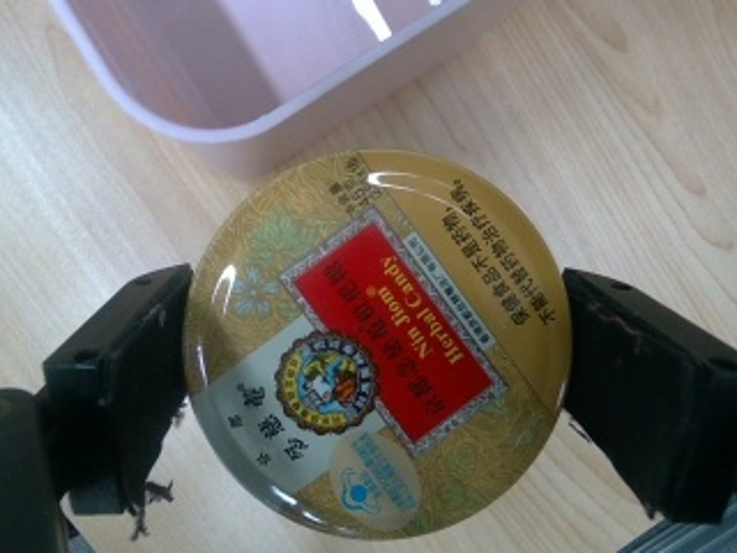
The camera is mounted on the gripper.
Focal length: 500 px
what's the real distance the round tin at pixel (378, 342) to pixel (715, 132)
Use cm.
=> around 26.8 cm
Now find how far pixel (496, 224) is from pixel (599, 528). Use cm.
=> around 26.4 cm
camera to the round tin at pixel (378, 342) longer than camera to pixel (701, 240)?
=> no
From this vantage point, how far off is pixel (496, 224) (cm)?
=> around 8.5 cm
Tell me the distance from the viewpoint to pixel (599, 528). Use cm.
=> around 28.1 cm
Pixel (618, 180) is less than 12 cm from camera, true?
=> no
